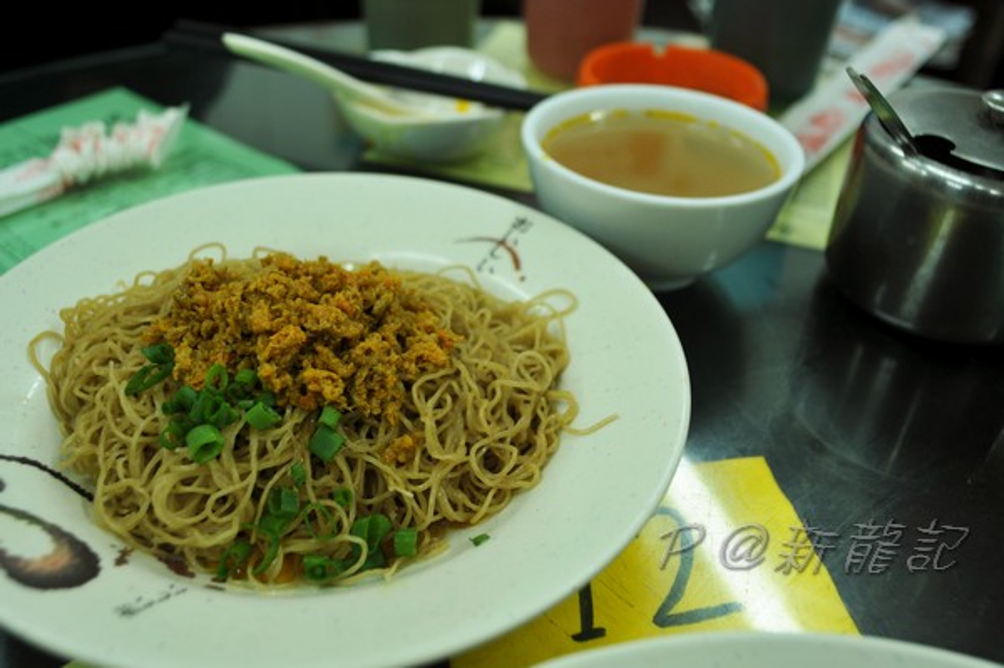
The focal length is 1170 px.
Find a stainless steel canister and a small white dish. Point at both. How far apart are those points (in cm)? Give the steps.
Stainless steel canister: pixel (927, 216), depth: about 46.9 cm
Small white dish: pixel (444, 113), depth: about 61.2 cm
Offset in the image plane: about 21.2 cm
Depth offset = 61.2 - 46.9 = 14.3 cm
Total distance = sqrt(offset in the image plane^2 + depth offset^2) = sqrt(21.2^2 + 14.3^2) = 25.6 cm
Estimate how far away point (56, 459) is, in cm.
41.7
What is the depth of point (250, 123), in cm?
63.4
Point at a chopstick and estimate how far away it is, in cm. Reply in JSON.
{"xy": [363, 67], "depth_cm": 58.6}
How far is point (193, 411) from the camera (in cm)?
41.6
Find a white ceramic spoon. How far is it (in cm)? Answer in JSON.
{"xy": [318, 74], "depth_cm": 56.9}
